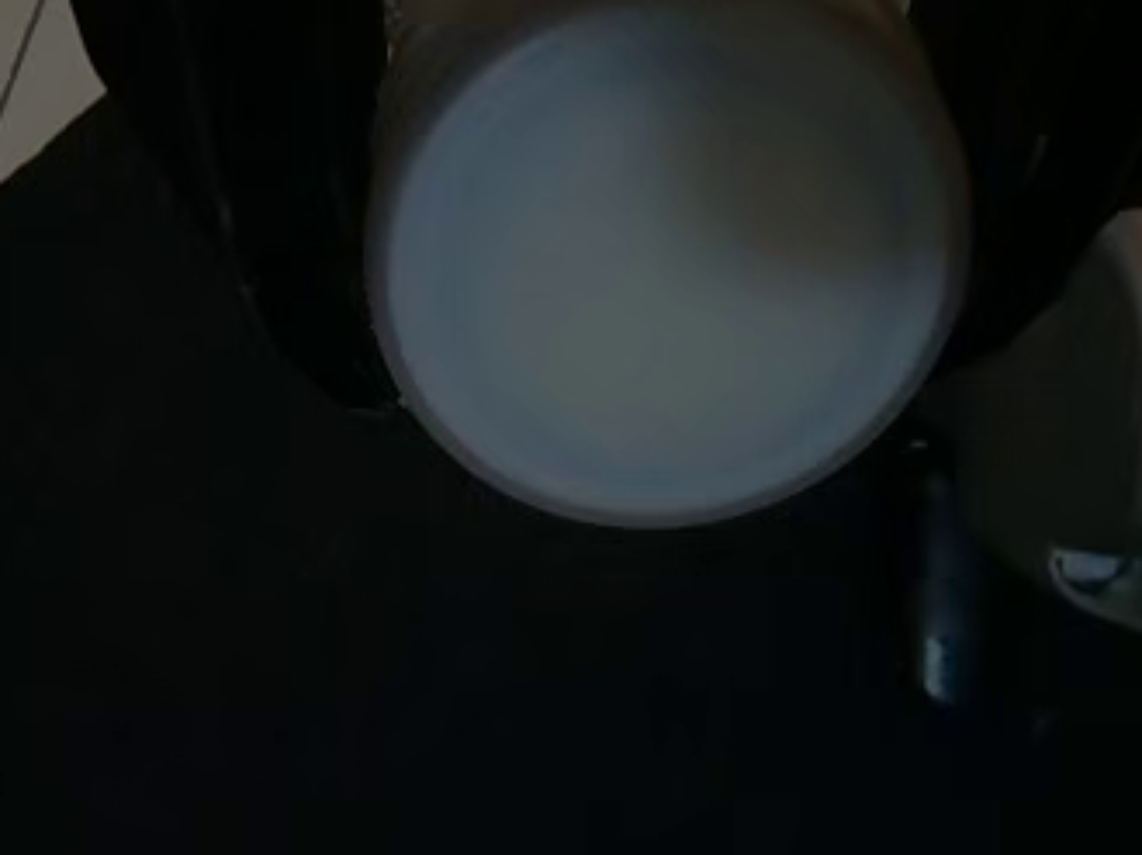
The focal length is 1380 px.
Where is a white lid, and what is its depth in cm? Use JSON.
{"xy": [669, 226], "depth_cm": 7.8}
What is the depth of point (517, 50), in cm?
7.3
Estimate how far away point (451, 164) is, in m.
0.076
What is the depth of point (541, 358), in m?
0.083
